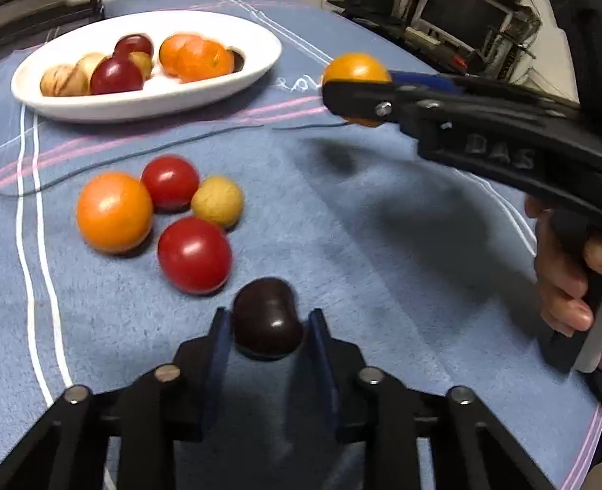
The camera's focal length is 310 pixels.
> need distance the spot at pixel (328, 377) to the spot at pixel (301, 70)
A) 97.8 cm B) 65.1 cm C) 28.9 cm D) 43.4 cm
C) 28.9 cm
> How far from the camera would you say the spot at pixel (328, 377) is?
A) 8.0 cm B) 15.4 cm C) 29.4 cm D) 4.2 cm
A) 8.0 cm
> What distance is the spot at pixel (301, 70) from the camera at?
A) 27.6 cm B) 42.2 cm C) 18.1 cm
A) 27.6 cm
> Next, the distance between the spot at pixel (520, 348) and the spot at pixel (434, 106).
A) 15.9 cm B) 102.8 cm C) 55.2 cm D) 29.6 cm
A) 15.9 cm
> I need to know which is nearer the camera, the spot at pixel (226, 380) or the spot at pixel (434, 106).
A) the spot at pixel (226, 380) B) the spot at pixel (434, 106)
B) the spot at pixel (434, 106)
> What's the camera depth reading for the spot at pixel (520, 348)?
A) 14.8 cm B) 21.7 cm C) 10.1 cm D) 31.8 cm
A) 14.8 cm
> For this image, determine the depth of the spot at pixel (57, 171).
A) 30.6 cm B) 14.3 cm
B) 14.3 cm
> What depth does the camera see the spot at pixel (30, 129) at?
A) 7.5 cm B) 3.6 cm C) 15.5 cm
C) 15.5 cm
